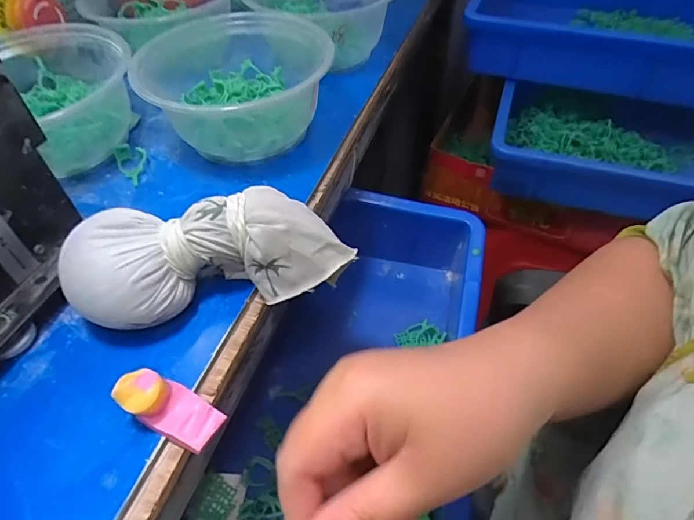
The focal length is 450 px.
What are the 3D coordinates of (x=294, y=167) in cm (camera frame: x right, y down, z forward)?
(-3.8, -6.7, 32.4)

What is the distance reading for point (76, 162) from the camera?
316 mm

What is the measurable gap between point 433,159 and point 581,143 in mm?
189

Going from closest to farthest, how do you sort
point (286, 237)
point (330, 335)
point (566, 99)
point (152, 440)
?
point (152, 440) → point (286, 237) → point (330, 335) → point (566, 99)

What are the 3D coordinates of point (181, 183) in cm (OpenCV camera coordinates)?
(-11.7, -5.4, 31.7)

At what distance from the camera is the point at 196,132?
30.8 cm

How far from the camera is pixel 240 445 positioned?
0.330m

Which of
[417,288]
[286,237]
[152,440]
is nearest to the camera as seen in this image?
[152,440]

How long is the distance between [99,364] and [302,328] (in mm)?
178

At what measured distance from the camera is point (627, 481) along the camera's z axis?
0.597ft

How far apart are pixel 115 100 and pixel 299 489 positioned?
28.8 centimetres

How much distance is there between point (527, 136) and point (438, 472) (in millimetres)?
549

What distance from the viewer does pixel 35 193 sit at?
9.31 inches

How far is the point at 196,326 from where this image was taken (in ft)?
0.791

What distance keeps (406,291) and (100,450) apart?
11.22 inches

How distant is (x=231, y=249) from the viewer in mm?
235

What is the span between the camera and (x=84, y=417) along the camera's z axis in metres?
0.211

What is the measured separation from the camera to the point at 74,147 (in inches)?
12.21

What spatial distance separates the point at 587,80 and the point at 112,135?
1.755ft

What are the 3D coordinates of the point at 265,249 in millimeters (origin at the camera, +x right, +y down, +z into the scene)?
(-42, -6, 234)

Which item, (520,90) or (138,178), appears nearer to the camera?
(138,178)

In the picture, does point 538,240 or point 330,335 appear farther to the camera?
point 538,240

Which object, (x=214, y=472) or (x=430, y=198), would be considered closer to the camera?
(x=214, y=472)
